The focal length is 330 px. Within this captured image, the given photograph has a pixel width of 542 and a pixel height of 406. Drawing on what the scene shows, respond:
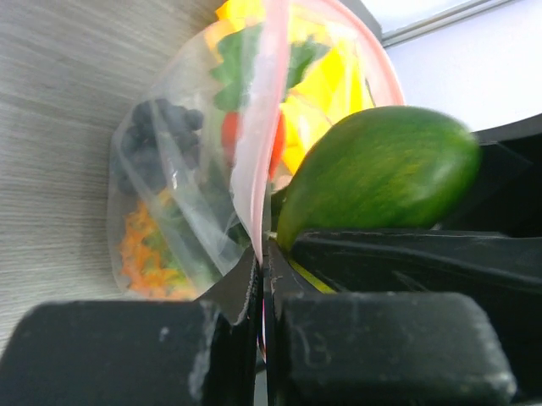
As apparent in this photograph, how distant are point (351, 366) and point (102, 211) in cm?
29.9

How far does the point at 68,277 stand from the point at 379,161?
0.259m

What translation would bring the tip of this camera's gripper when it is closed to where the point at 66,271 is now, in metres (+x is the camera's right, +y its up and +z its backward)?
(-0.159, -0.034, -0.111)

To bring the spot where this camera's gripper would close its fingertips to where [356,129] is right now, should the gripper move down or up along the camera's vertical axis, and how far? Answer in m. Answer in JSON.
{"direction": "up", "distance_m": 0.045}

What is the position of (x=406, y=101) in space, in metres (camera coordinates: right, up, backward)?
(0.360, 0.277, -0.882)

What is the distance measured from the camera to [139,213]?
0.270m

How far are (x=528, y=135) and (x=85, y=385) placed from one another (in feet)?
0.488

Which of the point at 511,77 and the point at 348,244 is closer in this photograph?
the point at 348,244

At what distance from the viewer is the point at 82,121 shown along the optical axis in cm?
27.8

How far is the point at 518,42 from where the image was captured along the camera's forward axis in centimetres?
74.0

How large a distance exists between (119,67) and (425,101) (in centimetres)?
77.9

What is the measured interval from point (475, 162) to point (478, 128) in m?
0.799

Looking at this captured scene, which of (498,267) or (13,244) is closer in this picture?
(498,267)

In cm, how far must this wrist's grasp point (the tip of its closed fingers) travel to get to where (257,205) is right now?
2.0

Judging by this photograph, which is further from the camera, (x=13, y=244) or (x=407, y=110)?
(x=13, y=244)

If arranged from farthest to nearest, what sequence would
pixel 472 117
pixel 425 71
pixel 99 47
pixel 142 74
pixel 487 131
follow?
pixel 425 71
pixel 472 117
pixel 142 74
pixel 99 47
pixel 487 131

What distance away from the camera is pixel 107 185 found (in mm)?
290

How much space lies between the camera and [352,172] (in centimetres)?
11.2

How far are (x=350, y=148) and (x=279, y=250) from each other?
48 mm

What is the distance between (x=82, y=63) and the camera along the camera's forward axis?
28.0 centimetres

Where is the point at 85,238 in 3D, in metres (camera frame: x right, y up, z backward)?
(-0.154, -0.028, -0.273)

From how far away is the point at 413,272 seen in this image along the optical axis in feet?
0.318

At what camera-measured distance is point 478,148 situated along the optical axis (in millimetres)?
112

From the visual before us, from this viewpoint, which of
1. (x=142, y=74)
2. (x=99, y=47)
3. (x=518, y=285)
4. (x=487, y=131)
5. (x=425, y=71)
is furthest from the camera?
(x=425, y=71)

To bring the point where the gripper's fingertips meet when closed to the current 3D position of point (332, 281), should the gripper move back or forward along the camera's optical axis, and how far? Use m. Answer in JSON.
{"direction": "back", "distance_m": 0.030}

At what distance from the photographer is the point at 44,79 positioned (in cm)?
25.7

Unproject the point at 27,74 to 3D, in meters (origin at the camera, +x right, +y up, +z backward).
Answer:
(-0.185, 0.099, -0.249)
